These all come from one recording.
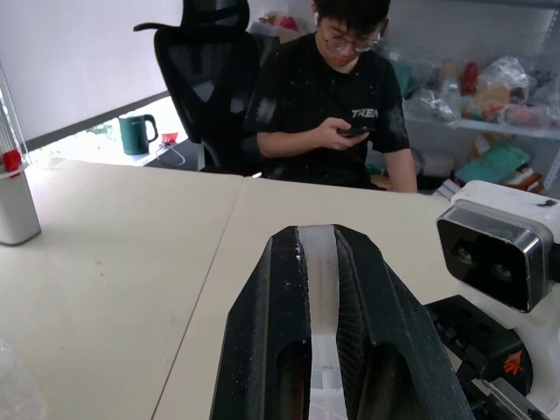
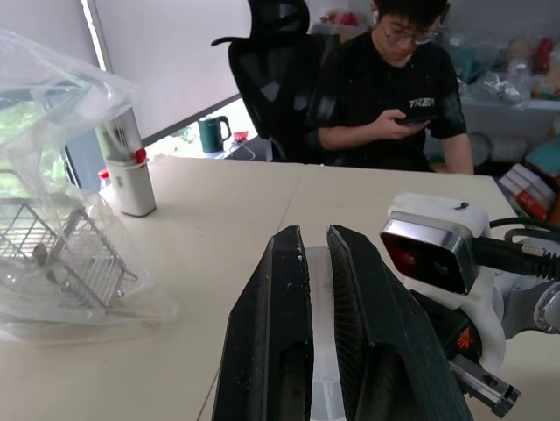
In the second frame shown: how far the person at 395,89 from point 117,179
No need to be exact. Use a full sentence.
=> As the crow flies, the person at 395,89 to point 117,179 is 0.86 m.
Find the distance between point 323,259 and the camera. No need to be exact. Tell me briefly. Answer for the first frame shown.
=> Point 323,259 sits 0.09 m from the camera.
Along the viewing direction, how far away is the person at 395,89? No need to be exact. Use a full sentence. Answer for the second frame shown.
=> The camera is separated from the person at 395,89 by 1.06 m.
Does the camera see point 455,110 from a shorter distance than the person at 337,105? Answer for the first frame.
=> no
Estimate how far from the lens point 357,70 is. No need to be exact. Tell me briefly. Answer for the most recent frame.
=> In camera coordinates, point 357,70 has a depth of 1.06 m.
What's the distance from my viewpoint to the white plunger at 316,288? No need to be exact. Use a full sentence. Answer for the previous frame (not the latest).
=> The scene depth at the white plunger at 316,288 is 0.08 m.
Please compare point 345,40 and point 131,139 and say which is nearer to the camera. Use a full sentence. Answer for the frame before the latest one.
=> Of point 345,40 and point 131,139, the lower depth value goes to point 345,40.
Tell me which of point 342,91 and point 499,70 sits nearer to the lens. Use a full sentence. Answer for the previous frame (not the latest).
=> Comparing how far point 342,91 and point 499,70 are from the camera, the nearer is point 342,91.
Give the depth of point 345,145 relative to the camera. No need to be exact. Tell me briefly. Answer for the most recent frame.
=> Measured from the camera, point 345,145 is 1.13 m away.
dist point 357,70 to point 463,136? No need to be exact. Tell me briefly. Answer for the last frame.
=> distance from point 357,70 to point 463,136 is roughly 0.38 m
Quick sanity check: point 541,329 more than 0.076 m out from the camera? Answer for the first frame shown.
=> yes
